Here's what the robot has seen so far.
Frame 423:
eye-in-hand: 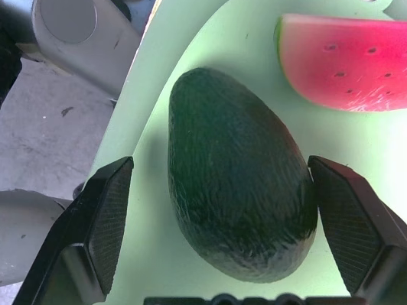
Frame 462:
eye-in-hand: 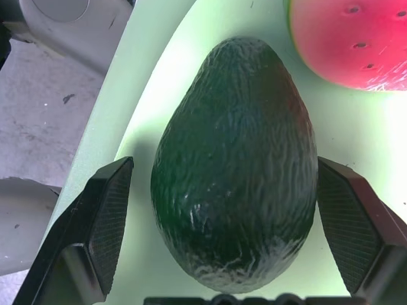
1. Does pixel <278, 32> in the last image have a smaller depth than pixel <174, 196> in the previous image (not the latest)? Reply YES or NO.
NO
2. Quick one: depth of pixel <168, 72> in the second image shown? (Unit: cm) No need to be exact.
14 centimetres
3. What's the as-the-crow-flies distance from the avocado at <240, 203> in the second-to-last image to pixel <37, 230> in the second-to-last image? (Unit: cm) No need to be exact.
29 centimetres
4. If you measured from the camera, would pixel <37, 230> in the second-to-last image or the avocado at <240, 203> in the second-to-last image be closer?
the avocado at <240, 203> in the second-to-last image
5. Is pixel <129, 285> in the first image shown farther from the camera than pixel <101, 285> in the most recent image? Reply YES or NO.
YES
